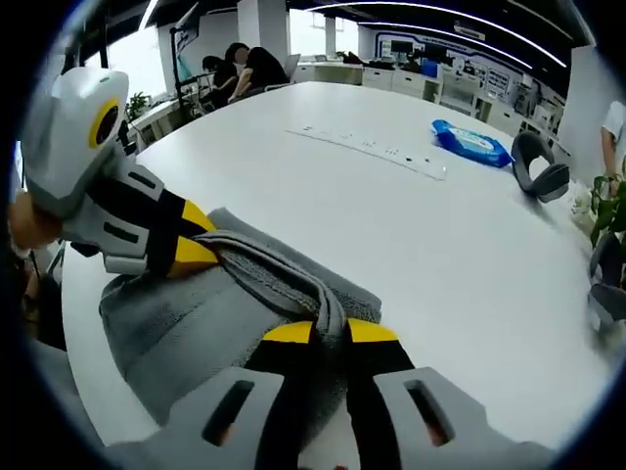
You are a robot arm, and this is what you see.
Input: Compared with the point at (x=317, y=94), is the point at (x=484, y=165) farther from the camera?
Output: No.
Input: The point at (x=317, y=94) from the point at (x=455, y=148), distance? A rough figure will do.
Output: ~20 inches.
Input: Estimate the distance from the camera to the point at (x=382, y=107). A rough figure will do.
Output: ~20 inches.
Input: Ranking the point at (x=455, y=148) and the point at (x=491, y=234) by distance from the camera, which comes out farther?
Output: The point at (x=455, y=148).
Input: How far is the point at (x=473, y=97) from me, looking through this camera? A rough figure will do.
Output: ~59 inches.
